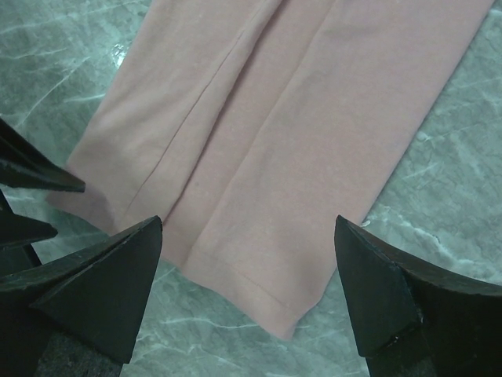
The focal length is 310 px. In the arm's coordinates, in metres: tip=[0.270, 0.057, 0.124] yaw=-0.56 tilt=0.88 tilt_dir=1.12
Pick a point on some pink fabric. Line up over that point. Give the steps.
Pink fabric: at (253, 121)
Where the gripper would land: (270, 208)
Error right in the picture: about -0.014 m
Error up in the picture: about 0.075 m
Picture right, in the arm's axes = (cos(yaw), sin(yaw)) = (cos(-0.56), sin(-0.56)) = (0.847, -0.531)
Picture up, in the arm's axes = (-sin(yaw), cos(yaw)) = (0.531, 0.847)
Move = error right * picture right + error up * picture up = -0.014 * (0.847, -0.531) + 0.075 * (0.531, 0.847) = (0.028, 0.071) m
Target = tip + move = (0.270, 0.057) + (0.028, 0.071) = (0.298, 0.128) m
Length of the move = sqrt(0.028^2 + 0.071^2) = 0.076 m
Lined up before the move (within 0.02 m)? 0.076 >= 0.02, so no
